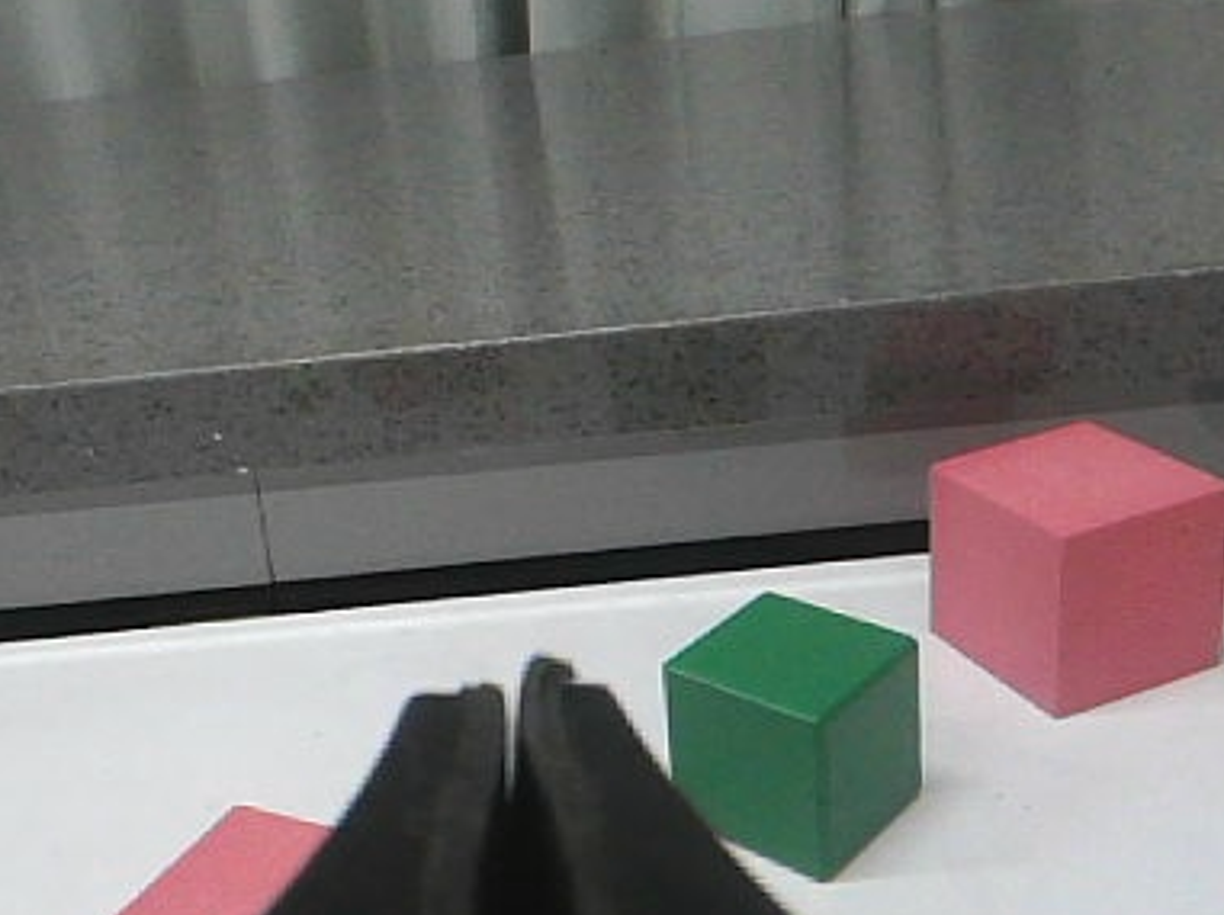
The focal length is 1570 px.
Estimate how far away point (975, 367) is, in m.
0.533
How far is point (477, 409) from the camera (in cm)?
53.9
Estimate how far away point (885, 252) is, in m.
0.574
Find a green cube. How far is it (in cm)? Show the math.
Pixel: (795, 698)
Edges: (789, 597), (797, 867)
Span in pixels = √((797 − 789)² + (867 − 597)²) = 270 px
Actual span ≈ 7.3 cm
Distance = focal length × actual span / span in pixels = 1570 × 7.3 / 270 = 42.4 cm
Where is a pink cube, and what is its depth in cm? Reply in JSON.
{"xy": [1077, 537], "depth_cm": 44.1}
